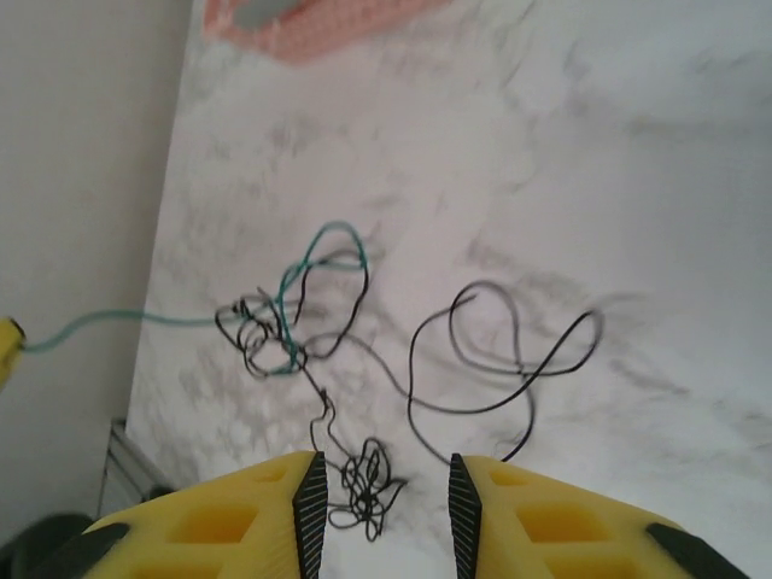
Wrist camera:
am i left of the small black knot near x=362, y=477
no
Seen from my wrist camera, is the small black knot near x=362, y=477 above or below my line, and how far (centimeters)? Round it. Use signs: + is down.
16
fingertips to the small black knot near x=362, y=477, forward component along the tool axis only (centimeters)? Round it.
15
